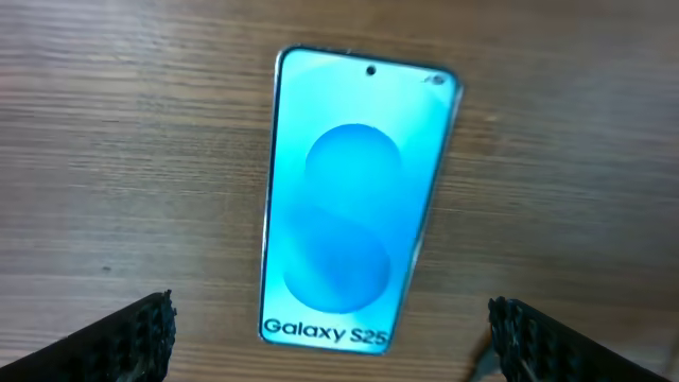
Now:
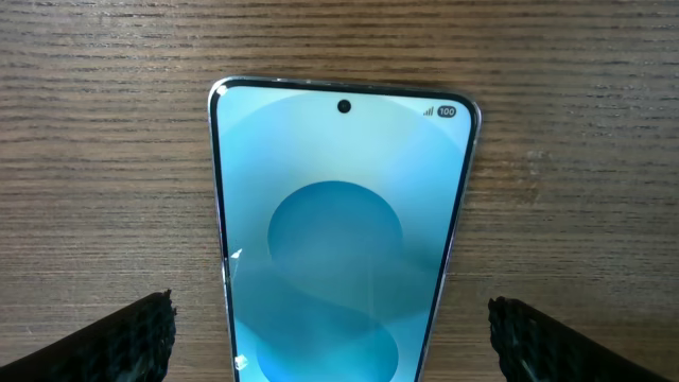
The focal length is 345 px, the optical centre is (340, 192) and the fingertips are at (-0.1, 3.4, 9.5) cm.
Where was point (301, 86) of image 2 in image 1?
[343, 53]
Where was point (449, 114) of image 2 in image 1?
[440, 82]
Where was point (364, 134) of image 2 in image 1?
[381, 92]
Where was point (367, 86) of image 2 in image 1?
[389, 57]
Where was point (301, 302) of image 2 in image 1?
[323, 220]
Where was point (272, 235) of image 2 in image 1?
[308, 163]
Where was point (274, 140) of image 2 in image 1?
[320, 91]
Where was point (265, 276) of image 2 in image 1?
[298, 197]
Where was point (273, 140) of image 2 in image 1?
[319, 91]
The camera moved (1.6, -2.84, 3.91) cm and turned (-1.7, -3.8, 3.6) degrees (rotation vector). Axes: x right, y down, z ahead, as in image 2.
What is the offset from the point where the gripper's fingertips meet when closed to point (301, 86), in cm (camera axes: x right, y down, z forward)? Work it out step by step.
In image 1: (343, 53)
Lens distortion: small
With the camera's turn undone = (343, 53) rotated by (1.7, 3.8, -3.6) degrees = (357, 40)
Parallax in x = 357 - 301 = 56 px
Pixels from centre = 357 - 340 = 17 px
Depth = (focal length * move right - pixels from centre * move ahead) / parallax = (345 * 1.6 - 17 * 3.91) / 56 = (552 - 66.47) / 56 = 485.53 / 56 = 8.7 cm
Right of the camera = (x - centre x) * depth / focal length = (301 - 340) * 8.7 / 345 = -1.0 cm
Down from the camera = (y - centre y) * depth / focal length = (86 - 192) * 8.7 / 345 = -2.7 cm
Offset = (right, down, depth) - fingertips = (-1.0, -2.7, 8.7) - (-0.1, 3.4, 9.5) = (-0.9, -6.1, -0.8) cm
If I closed now, would that point be between the fingertips? no
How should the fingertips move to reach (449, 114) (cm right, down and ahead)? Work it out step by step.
In image 1: (440, 82)
Lens distortion: small
With the camera's turn undone = (440, 82) rotated by (1.7, 3.8, -3.6) degrees = (459, 61)
Parallax in y = 61 - 114 = -53 px
Pixels from centre = 61 - 192 = -131 px
Depth = (focal length * move down - pixels from centre * move ahead) / parallax = (345 * (-2.84) - (-131) * 3.91) / (-53) = (-979.8 - (-512.21)) / (-53) = -467.59 / (-53) = 8.8 cm
Right of the camera = (x - centre x) * depth / focal length = (449 - 340) * 8.8 / 345 = 2.8 cm
Down from the camera = (y - centre y) * depth / focal length = (114 - 192) * 8.8 / 345 = -2.0 cm
Offset = (right, down, depth) - fingertips = (2.8, -2.0, 8.8) - (-0.1, 3.4, 9.5) = (2.9, -5.4, -0.7) cm
If I closed now, would that point be between the fingertips? no
